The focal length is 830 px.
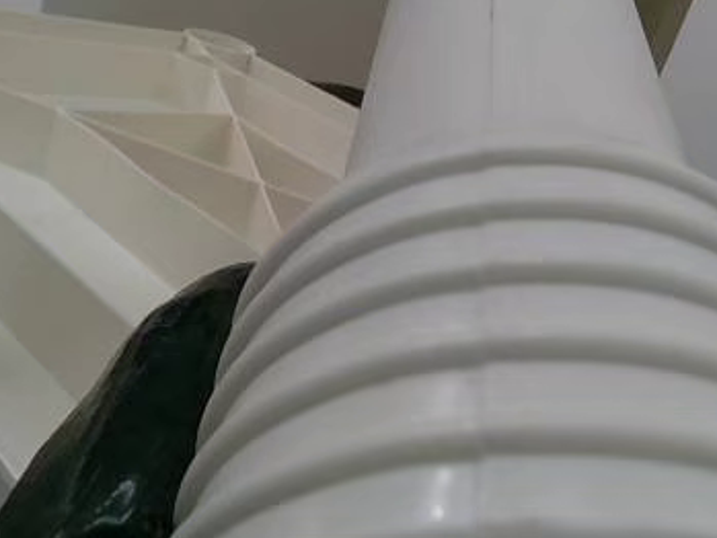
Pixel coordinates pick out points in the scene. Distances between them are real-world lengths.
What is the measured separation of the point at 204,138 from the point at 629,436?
0.382 metres

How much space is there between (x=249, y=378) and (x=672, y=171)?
0.116 ft

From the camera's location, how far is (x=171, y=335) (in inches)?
2.86

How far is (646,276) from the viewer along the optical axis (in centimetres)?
5.9

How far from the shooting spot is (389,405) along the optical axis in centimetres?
5.7

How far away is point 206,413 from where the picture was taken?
0.066m

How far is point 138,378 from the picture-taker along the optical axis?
69 mm

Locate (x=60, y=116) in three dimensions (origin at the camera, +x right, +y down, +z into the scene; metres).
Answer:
(-0.122, -0.063, 0.347)

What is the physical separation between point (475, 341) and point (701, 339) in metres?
0.016

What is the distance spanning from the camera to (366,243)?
0.062m

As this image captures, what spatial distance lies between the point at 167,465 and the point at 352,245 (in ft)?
0.071

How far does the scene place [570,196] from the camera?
60 mm

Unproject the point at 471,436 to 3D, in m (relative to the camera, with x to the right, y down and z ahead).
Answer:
(0.007, 0.011, 0.054)

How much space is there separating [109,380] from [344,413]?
0.023 meters

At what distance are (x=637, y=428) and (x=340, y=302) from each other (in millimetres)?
22

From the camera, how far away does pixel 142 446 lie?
6.5cm

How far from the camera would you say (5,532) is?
0.211ft

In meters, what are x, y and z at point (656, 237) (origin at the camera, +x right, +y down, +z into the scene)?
(0.022, -0.002, 0.060)
